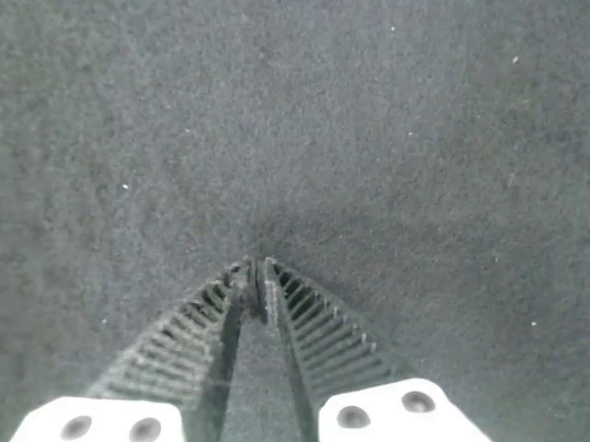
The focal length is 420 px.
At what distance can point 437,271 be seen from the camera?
13.2 centimetres

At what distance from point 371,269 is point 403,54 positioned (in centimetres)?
6.5

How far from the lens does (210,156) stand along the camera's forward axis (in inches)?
4.94

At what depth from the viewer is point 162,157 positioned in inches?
4.91

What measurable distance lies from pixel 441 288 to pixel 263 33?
95 millimetres

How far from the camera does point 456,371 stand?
139 mm

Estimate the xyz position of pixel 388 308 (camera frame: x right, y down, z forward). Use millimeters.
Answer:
(32, 30, 134)

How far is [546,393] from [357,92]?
11.8 cm

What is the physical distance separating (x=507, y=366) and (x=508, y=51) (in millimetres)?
99

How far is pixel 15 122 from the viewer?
0.12 metres

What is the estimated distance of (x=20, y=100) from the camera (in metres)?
0.12

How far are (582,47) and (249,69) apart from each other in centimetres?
9.7

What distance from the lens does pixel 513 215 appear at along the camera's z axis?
0.425 feet

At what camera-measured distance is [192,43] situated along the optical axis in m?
0.12

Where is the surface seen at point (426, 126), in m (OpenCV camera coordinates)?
(0.041, -0.026, 0.124)

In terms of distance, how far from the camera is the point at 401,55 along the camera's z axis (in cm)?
12.1

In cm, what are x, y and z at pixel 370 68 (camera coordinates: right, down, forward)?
(2.3, -4.2, 12.2)

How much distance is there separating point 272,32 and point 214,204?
53 mm
